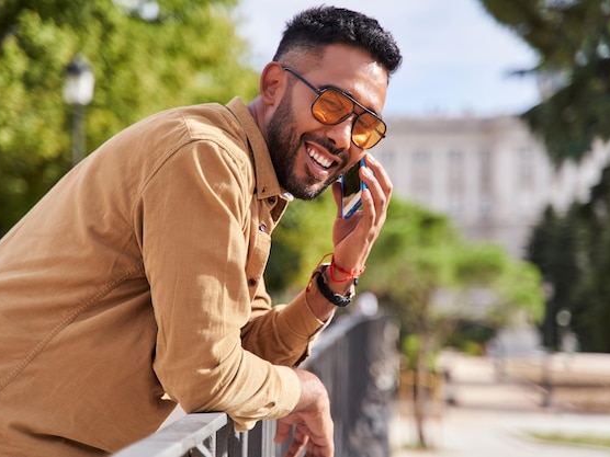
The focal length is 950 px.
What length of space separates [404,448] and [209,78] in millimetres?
14344

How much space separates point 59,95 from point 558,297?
48073 millimetres

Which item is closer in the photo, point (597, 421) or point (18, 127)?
point (18, 127)

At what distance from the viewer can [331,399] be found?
4.39 m

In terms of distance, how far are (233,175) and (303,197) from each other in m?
0.37

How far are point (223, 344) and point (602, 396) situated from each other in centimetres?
3133

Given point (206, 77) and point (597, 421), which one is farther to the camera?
point (597, 421)

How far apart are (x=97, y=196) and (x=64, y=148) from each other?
13.0 metres

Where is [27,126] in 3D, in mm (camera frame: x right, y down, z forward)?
(-3673, -1353, 12553)

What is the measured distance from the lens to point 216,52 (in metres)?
18.3

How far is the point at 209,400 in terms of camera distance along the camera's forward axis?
68.9 inches

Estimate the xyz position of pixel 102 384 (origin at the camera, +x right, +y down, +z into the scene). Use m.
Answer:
(-0.37, 0.29, 1.75)

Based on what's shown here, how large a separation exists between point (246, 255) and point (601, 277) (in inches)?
843

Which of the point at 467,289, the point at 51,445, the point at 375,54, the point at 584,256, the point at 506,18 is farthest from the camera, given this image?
the point at 467,289

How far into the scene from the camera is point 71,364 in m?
1.74

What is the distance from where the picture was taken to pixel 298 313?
7.75 feet

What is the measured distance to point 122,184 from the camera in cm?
176

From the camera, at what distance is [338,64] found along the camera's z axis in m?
2.04

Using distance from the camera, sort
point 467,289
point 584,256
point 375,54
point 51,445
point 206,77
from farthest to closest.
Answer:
point 467,289
point 584,256
point 206,77
point 375,54
point 51,445

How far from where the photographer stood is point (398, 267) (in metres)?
30.5

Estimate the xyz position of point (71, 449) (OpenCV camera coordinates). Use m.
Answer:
(-0.44, 0.41, 1.77)

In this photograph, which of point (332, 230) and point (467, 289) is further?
point (467, 289)

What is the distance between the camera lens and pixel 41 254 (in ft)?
5.99
